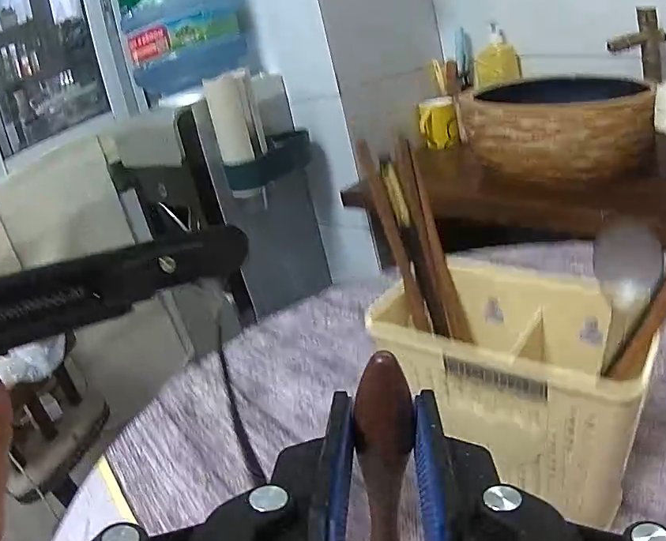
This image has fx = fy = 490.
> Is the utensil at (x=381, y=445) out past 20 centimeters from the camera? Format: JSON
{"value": false}
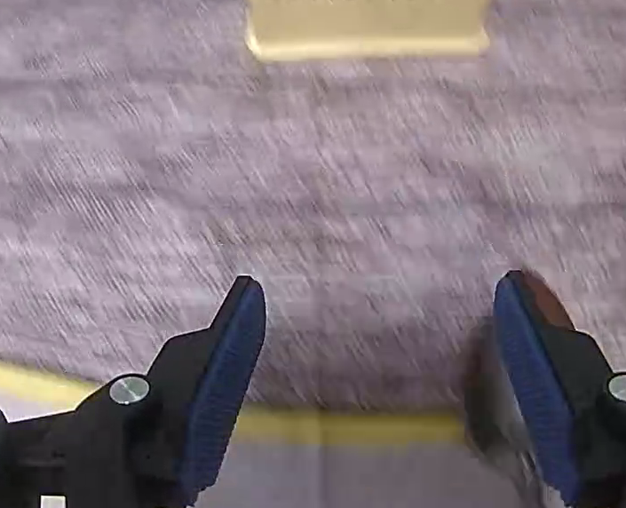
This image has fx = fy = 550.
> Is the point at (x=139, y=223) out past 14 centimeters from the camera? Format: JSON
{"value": true}
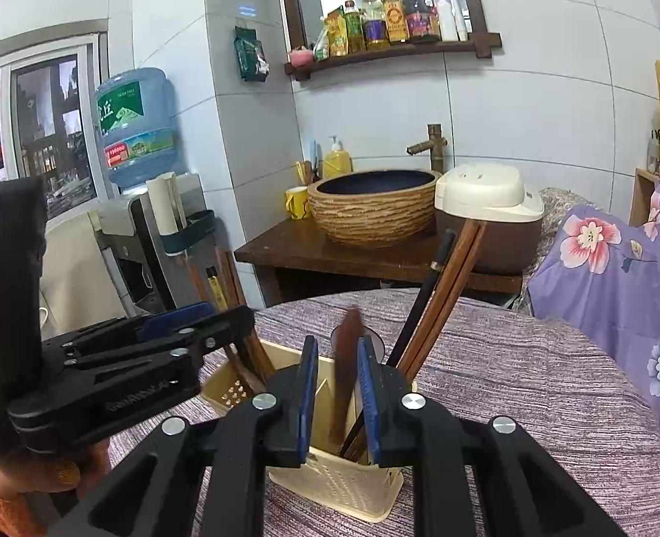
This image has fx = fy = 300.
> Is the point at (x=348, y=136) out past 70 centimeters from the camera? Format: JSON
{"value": true}
